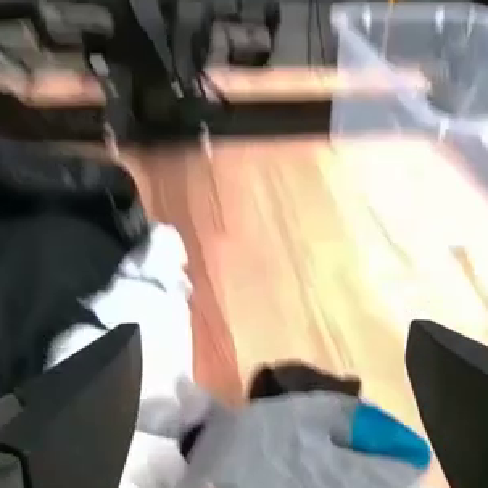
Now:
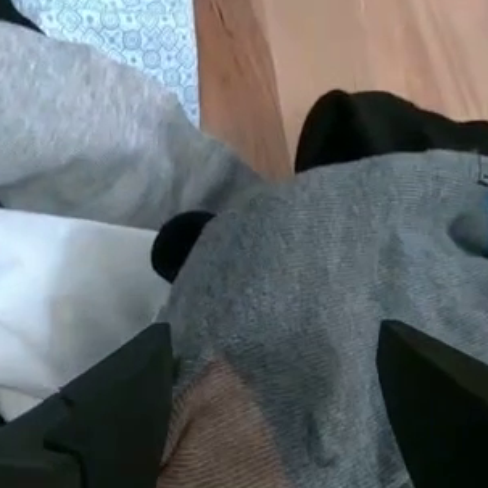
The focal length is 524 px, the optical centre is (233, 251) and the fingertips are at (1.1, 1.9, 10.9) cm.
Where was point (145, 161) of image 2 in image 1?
[168, 402]
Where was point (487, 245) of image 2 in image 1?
[347, 441]
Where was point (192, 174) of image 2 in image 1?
[191, 409]
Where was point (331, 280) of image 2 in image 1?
[264, 457]
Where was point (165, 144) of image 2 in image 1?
[177, 393]
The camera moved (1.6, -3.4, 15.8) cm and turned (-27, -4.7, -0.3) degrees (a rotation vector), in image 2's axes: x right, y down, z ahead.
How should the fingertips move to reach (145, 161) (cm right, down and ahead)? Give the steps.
Match in image 1: (168, 402)
Lens distortion: small
Corrected for the turn = (168, 402) rotated by (27, 4.7, 0.3) degrees = (213, 149)
Parallax in x = 213 - 145 = 68 px
Pixels from centre = 213 - 233 = -20 px
Depth = (focal length * move right - pixels from centre * move ahead) / parallax = (524 * 1.6 - (-20) * 15.8) / 68 = (838.4 - (-316)) / 68 = 1154.4 / 68 = 17.0 cm
Right of the camera = (x - centre x) * depth / focal length = (145 - 233) * 17.0 / 524 = -2.9 cm
Down from the camera = (y - centre y) * depth / focal length = (161 - 251) * 17.0 / 524 = -2.9 cm
Offset = (right, down, depth) - fingertips = (-2.9, -2.9, 17.0) - (1.1, 1.9, 10.9) = (-4.0, -4.8, 6.1) cm
Between the fingers? no
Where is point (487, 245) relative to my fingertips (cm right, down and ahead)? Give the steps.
Match in image 1: (347, 441)
Lens distortion: small
Corrected for the turn = (347, 441) rotated by (27, 4.7, 0.3) degrees = (386, 188)
Parallax in x = 386 - 487 = -101 px
Pixels from centre = 386 - 233 = 153 px
Depth = (focal length * move right - pixels from centre * move ahead) / parallax = (524 * 1.6 - 153 * 15.8) / (-101) = (838.4 - 2417.4) / (-101) = -1579 / (-101) = 15.6 cm
Right of the camera = (x - centre x) * depth / focal length = (487 - 233) * 15.6 / 524 = 7.6 cm
Down from the camera = (y - centre y) * depth / focal length = (245 - 251) * 15.6 / 524 = -0.2 cm
Offset = (right, down, depth) - fingertips = (7.6, -0.2, 15.6) - (1.1, 1.9, 10.9) = (6.5, -2.1, 4.7) cm
Between the fingers? no
